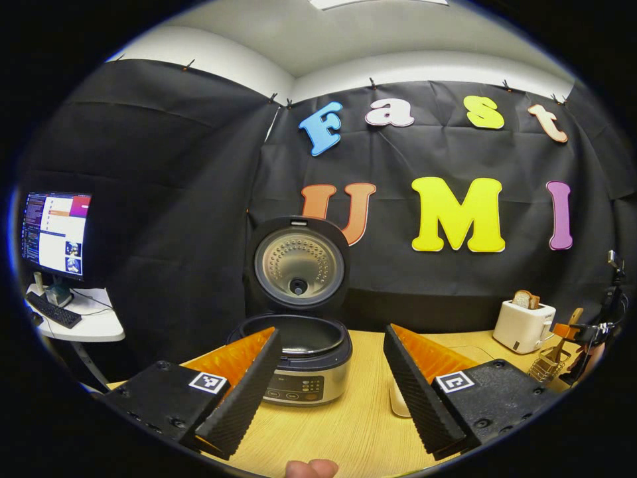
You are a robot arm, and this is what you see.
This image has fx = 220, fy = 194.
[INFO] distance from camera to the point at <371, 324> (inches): 27.5
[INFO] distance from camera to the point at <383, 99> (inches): 30.5
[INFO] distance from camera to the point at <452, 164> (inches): 23.6
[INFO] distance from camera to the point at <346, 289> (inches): 17.4
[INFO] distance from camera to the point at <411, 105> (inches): 27.5
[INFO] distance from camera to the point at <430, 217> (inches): 25.0
